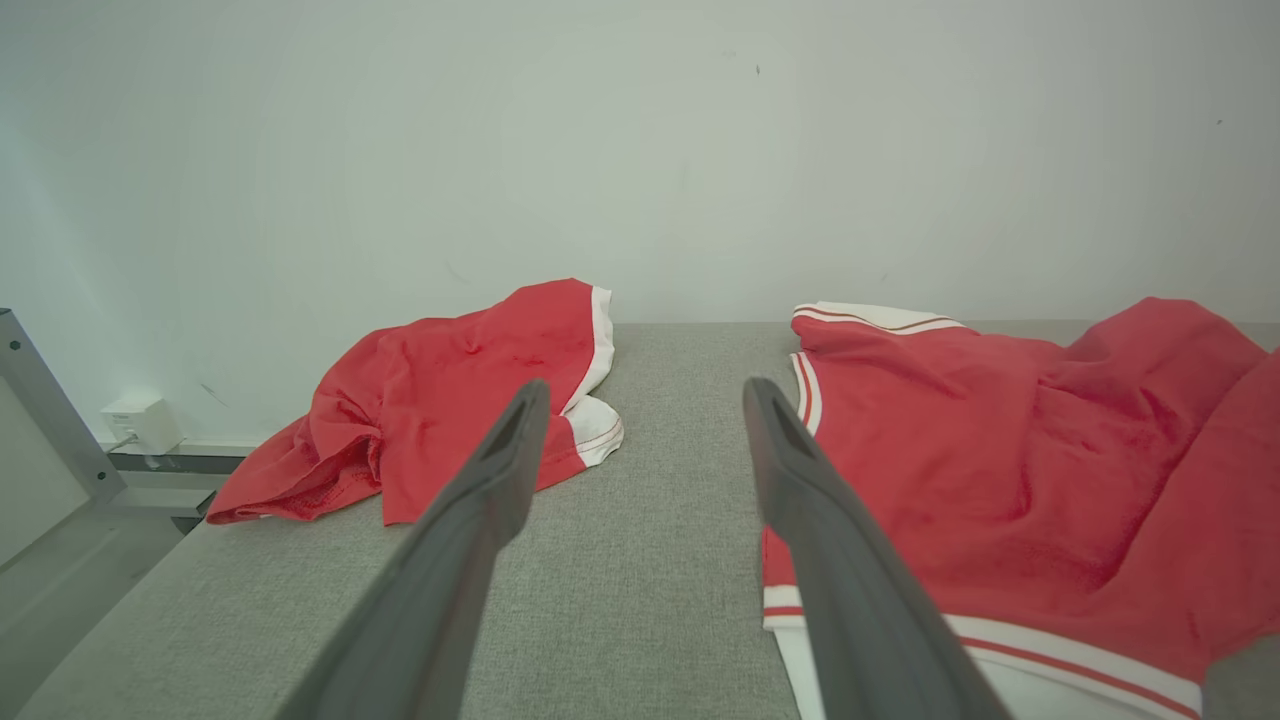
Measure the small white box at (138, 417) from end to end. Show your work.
True size ≈ 10.0 cm
Edges: (128, 398), (157, 454)
Size in pixels = √((157 - 128)² + (454 - 398)²) = 63 px
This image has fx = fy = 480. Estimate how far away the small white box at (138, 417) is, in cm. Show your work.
Depth = focal length · true size / size in pixels = 480 · 10.0 / 63 = 76.2 cm
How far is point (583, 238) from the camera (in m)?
0.621
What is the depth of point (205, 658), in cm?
21.0
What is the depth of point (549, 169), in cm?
58.8
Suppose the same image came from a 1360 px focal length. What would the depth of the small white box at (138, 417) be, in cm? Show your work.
Depth = focal length · true size / size in pixels = 1360 · 10.0 / 63 = 215.9 cm
